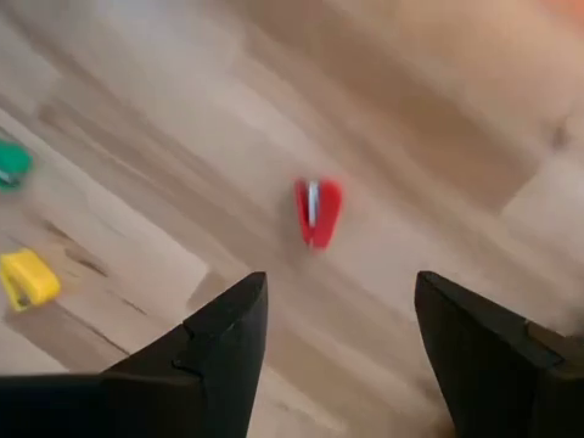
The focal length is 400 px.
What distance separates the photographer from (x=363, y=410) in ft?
0.833

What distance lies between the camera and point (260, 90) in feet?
0.733

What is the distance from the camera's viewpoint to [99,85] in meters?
0.241

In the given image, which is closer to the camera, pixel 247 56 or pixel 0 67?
pixel 247 56

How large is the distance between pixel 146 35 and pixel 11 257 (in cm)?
16.4

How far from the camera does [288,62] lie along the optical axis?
217 millimetres

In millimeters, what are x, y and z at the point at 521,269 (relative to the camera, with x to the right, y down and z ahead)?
(131, 29, 217)

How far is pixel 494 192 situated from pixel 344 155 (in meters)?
0.085

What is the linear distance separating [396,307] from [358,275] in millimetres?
30

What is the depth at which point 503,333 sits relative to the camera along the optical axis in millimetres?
68

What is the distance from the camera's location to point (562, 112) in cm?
19.7

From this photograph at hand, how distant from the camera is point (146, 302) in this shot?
0.873 ft

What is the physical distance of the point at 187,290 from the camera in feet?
0.849

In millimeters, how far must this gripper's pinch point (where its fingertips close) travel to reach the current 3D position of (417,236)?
129

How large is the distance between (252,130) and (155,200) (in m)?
0.076

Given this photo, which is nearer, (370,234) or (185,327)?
(185,327)

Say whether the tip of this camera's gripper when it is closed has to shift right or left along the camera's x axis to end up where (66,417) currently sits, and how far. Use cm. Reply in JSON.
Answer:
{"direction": "left", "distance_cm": 3.7}

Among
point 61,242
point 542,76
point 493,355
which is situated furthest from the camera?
point 61,242

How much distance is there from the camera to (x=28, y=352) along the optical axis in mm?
293

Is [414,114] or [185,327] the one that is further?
[414,114]

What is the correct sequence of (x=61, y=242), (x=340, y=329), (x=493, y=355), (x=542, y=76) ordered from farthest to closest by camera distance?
(x=61, y=242) → (x=340, y=329) → (x=542, y=76) → (x=493, y=355)

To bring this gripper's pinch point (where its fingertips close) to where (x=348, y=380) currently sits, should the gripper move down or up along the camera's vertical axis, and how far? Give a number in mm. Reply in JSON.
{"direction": "down", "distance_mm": 85}

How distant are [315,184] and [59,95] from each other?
16.9 centimetres

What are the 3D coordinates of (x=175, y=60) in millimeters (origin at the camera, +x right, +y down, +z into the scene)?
(-66, -91, 229)

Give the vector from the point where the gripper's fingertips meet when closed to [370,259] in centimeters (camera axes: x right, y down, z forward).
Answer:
(3.1, 0.5, 12.4)

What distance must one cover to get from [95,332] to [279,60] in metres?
0.220

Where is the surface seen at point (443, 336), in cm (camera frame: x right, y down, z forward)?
(3.4, 2.7, 8.8)
